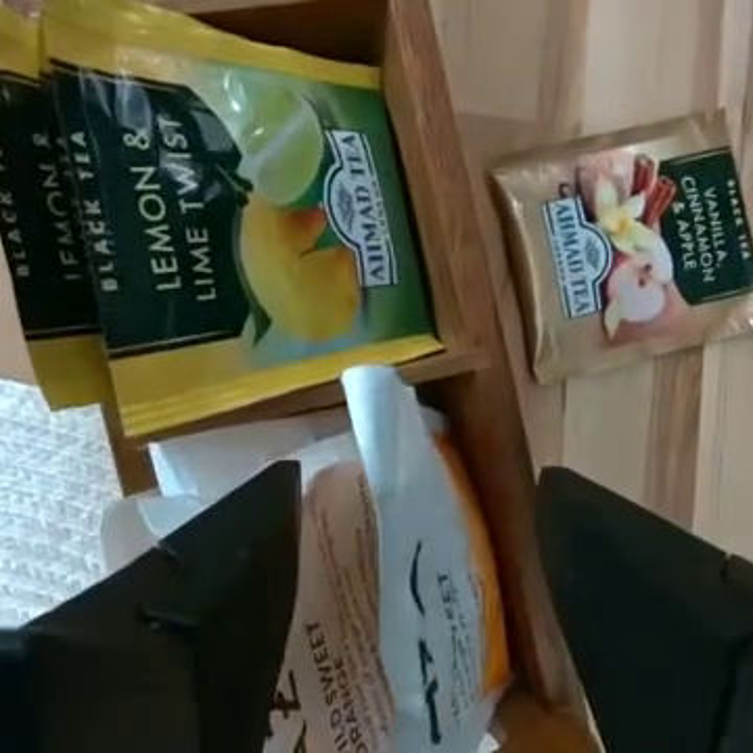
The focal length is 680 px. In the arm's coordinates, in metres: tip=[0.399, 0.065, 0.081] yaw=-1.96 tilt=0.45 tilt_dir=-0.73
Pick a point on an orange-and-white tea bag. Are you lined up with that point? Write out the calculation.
Orange-and-white tea bag: pixel (400, 565)
Spot straight below the gripper: (422, 495)
Offset right in the image ≈ -0.004 m
Offset up in the image ≈ -0.011 m
Image right, in the arm's axes = (cos(yaw), sin(yaw)) = (cos(-1.96), sin(-1.96)) = (-0.379, -0.925)
Image up, in the arm's axes = (-sin(yaw), cos(yaw)) = (0.925, -0.379)
Move = offset right · image right + offset up · image up = -0.004 · (-0.379, -0.925) + (-0.011) · (0.925, -0.379) = (-0.009, 0.008) m
New position = tip + move = (0.399, 0.065) + (-0.009, 0.008) = (0.390, 0.073) m
Distance to move = √((-0.009)² + 0.008²) = 0.012 m
Lined up (within 0.02 m)? 0.012 < 0.02, so yes
